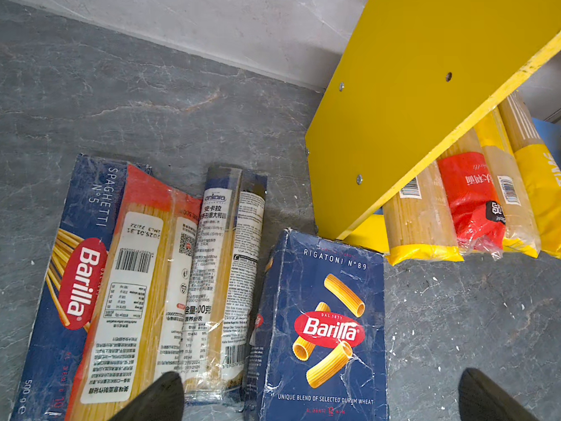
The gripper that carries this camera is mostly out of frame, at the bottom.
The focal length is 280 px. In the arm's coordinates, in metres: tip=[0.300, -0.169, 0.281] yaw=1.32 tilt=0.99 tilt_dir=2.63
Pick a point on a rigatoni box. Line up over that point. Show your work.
Rigatoni box: at (325, 334)
Spot straight below the gripper: (235, 387)
Error right in the picture ≈ 0.078 m
Error up in the picture ≈ 0.045 m
Picture right, in the arm's axes = (cos(yaw), sin(yaw)) = (cos(1.32), sin(1.32)) = (0.248, 0.969)
Picture up, in the arm's axes = (-sin(yaw), cos(yaw)) = (-0.969, 0.248)
Move = error right · picture right + error up · picture up = 0.078 · (0.248, 0.969) + 0.045 · (-0.969, 0.248) = (-0.024, 0.087) m
Target = tip + move = (0.300, -0.169) + (-0.024, 0.087) = (0.276, -0.082) m
Length of the move = √((-0.024)² + 0.087²) = 0.090 m
Lined up already (within 0.02 m)? 0.090 ≥ 0.02, so no
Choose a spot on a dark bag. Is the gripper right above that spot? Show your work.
Dark bag: at (225, 273)
Spot straight below the gripper: (235, 387)
Error right in the picture ≈ -0.027 m
Error up in the picture ≈ 0.109 m
Picture right, in the arm's axes = (cos(yaw), sin(yaw)) = (cos(1.32), sin(1.32)) = (0.248, 0.969)
Picture up, in the arm's axes = (-sin(yaw), cos(yaw)) = (-0.969, 0.248)
Move = error right · picture right + error up · picture up = -0.027 · (0.248, 0.969) + 0.109 · (-0.969, 0.248) = (-0.112, 0.001) m
Target = tip + move = (0.300, -0.169) + (-0.112, 0.001) = (0.188, -0.168) m
Length of the move = √((-0.112)² + 0.001²) = 0.112 m
Lined up (within 0.02 m)? 0.112 ≥ 0.02, so no
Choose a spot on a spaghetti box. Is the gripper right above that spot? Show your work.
Spaghetti box: at (67, 295)
Spot straight below the gripper: (235, 387)
Error right in the picture ≈ -0.162 m
Error up in the picture ≈ 0.072 m
Picture right, in the arm's axes = (cos(yaw), sin(yaw)) = (cos(1.32), sin(1.32)) = (0.248, 0.969)
Picture up, in the arm's axes = (-sin(yaw), cos(yaw)) = (-0.969, 0.248)
Move = error right · picture right + error up · picture up = -0.162 · (0.248, 0.969) + 0.072 · (-0.969, 0.248) = (-0.110, -0.139) m
Target = tip + move = (0.300, -0.169) + (-0.110, -0.139) = (0.190, -0.308) m
Length of the move = √((-0.110)² + (-0.139)²) = 0.177 m
Lined up (within 0.02 m)? 0.177 ≥ 0.02, so no
